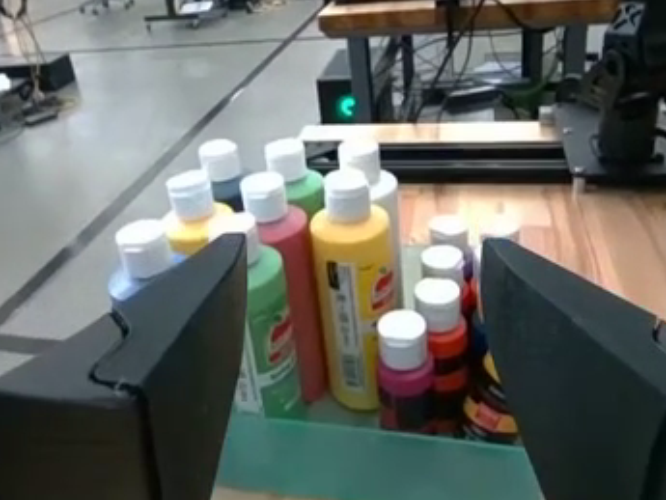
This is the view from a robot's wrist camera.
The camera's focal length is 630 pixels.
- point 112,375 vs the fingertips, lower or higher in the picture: Lower.
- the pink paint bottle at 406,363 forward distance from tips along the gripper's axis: 190 mm.
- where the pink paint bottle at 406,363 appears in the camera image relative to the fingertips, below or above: Below.
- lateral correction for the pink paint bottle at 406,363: Right.
